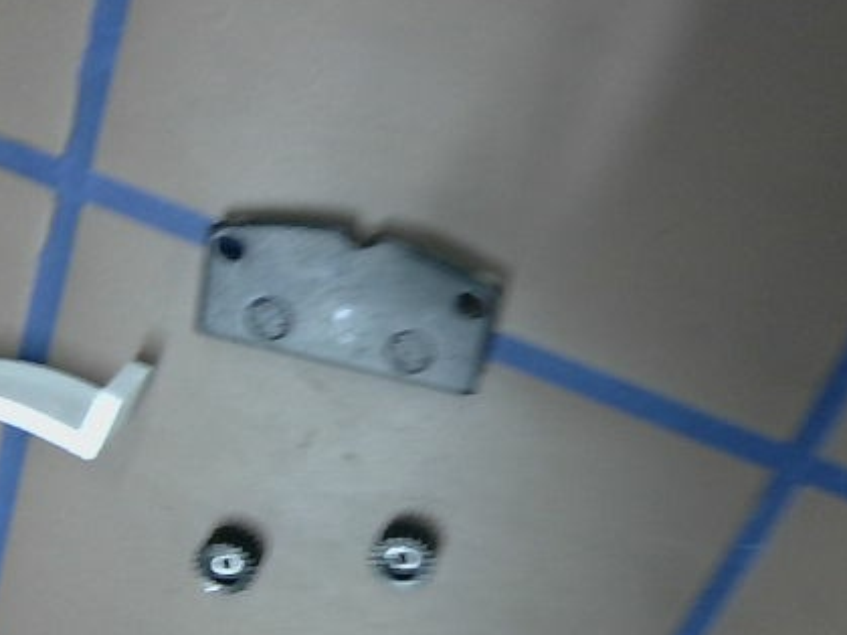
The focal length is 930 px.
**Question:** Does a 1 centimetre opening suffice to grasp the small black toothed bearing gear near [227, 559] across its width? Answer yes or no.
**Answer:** No.

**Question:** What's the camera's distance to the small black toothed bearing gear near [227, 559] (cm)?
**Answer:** Approximately 35.1 centimetres.

